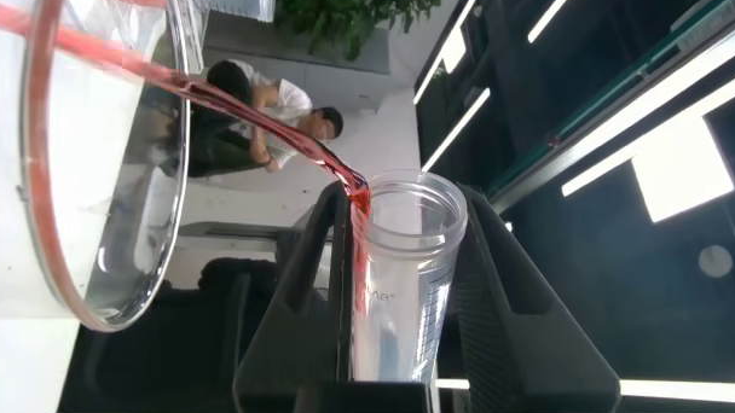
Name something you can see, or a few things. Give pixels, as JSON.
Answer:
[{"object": "tube", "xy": [403, 281]}]

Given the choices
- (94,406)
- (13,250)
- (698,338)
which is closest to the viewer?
(13,250)

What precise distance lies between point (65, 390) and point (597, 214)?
404.4cm

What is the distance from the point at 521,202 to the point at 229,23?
344.4 centimetres

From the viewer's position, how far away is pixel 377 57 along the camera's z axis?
3.269m

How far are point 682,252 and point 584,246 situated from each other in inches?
33.52

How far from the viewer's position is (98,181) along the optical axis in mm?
294

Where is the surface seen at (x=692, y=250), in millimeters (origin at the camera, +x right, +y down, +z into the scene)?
(2488, 338, 2950)

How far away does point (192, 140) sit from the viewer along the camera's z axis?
6.750 feet

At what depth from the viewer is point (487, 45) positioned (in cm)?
476.8

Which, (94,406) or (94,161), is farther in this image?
(94,406)

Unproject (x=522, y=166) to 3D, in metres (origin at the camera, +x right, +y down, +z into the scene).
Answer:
(1.464, -0.381, 3.684)

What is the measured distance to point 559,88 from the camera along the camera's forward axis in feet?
12.571

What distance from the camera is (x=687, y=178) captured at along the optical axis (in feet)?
8.784

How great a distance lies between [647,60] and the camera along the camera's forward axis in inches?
102.27

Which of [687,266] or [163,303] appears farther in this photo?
[687,266]

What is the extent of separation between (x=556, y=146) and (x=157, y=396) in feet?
11.116

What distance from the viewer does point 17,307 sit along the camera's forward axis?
21.1 cm
